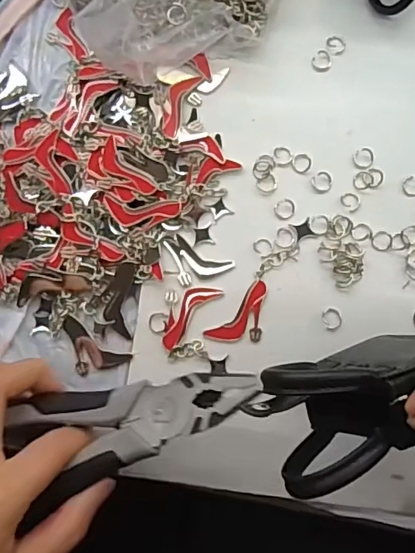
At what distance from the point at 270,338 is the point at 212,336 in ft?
0.115

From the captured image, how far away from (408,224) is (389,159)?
0.044 metres

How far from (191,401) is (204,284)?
77mm

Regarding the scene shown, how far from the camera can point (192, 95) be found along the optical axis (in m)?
0.324

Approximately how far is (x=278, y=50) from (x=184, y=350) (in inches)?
8.00

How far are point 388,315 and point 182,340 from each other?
12.6cm

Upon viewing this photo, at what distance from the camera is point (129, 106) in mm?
329

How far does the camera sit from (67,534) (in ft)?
0.856

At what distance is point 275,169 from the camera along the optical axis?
31.5cm

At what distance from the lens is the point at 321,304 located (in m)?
0.305

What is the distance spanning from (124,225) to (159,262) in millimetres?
32

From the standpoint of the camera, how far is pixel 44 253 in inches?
12.65

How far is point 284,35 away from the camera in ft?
1.047

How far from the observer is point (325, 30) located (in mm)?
316

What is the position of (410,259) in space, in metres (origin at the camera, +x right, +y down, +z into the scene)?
(0.124, -0.011, 0.299)

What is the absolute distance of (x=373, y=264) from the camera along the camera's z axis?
30.3cm

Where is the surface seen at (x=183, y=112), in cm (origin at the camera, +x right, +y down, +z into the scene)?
(-1.5, -10.6, 32.2)

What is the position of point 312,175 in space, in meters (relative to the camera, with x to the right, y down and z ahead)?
(0.066, -0.064, 0.311)
